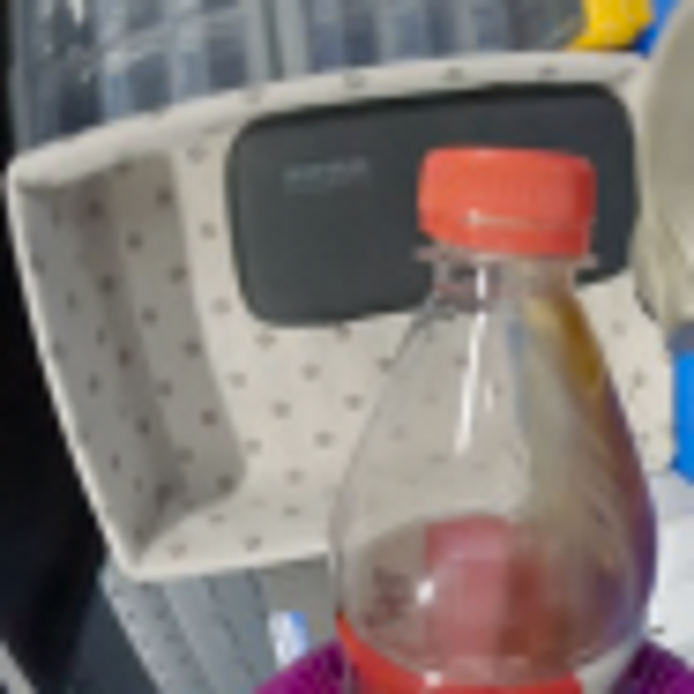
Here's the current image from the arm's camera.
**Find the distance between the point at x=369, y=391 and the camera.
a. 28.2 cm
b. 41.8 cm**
b

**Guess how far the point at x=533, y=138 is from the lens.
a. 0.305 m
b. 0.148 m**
a

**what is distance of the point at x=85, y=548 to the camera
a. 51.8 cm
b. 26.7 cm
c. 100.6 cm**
a

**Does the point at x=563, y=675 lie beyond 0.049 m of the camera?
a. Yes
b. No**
a

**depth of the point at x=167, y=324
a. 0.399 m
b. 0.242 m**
a

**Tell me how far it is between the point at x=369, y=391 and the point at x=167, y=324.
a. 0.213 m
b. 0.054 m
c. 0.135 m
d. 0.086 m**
c

